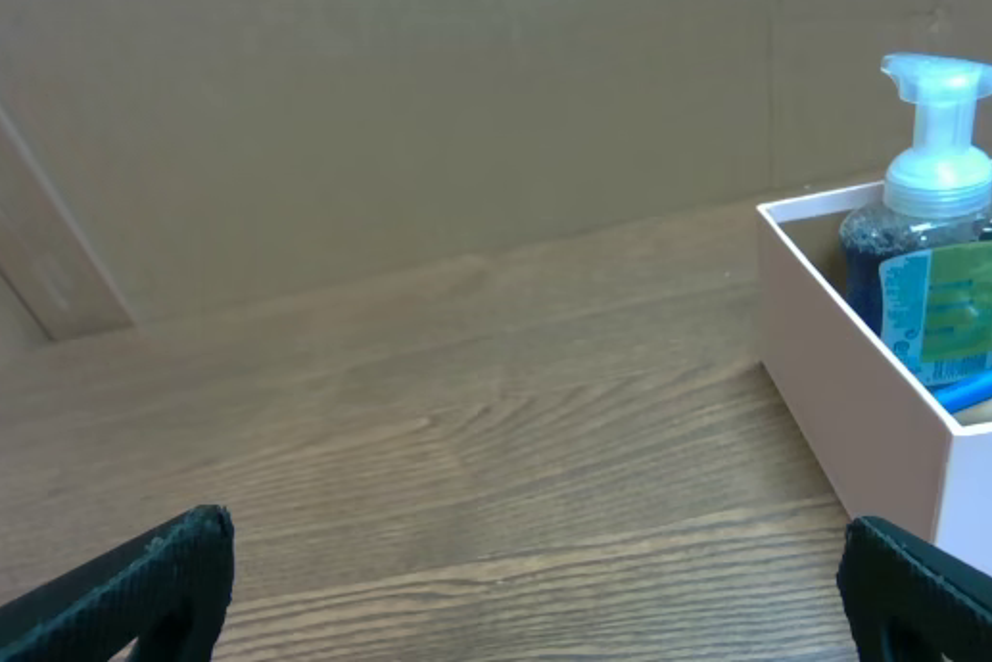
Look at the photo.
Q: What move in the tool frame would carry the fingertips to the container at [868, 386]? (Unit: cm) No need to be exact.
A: right 12 cm / down 5 cm / forward 13 cm
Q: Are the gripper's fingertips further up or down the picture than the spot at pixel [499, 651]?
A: up
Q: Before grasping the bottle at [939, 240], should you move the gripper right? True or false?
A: true
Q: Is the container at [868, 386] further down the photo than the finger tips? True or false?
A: false
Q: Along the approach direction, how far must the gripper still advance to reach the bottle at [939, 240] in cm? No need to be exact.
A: 19 cm
